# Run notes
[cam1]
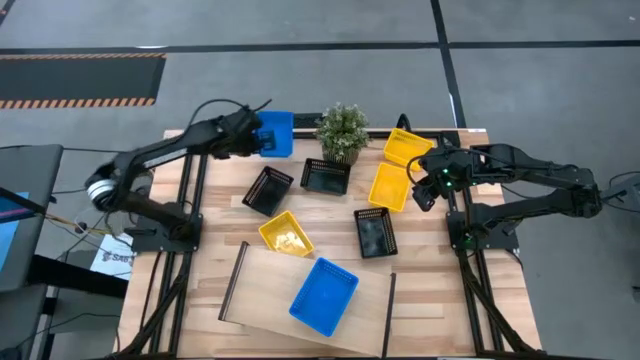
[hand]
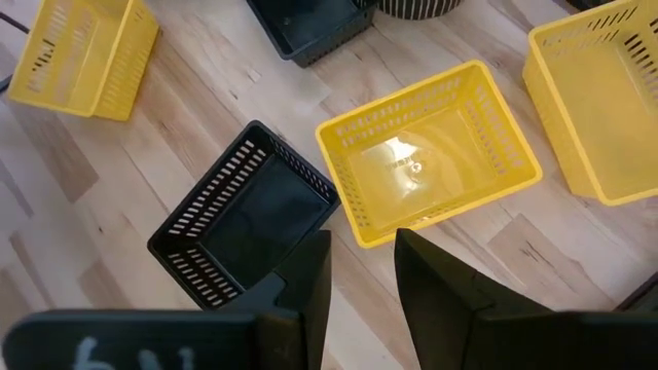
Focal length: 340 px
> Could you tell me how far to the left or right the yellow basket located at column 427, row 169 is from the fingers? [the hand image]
Centering the tool tip on the yellow basket located at column 427, row 169 calls for a sideways translation of 8.0cm right.
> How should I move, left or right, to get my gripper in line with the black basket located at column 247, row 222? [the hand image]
Horizontally, the black basket located at column 247, row 222 is offset from the gripper to the left.
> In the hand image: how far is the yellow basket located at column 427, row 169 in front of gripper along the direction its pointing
Looking down the gripper's axis, the fingertips are behind the yellow basket located at column 427, row 169 by 21.6cm.
